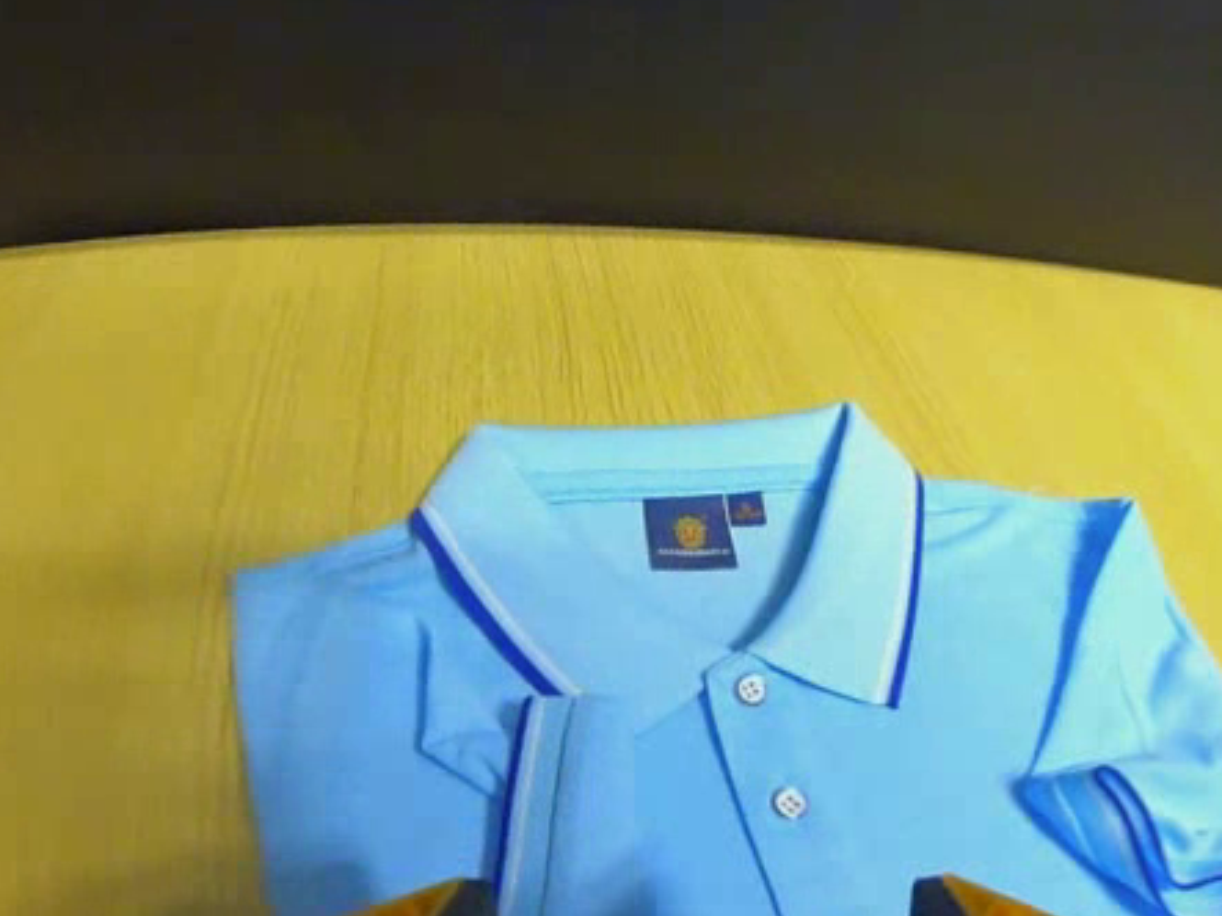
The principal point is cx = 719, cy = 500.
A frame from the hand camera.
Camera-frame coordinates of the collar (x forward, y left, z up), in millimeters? (262, 54, -34)
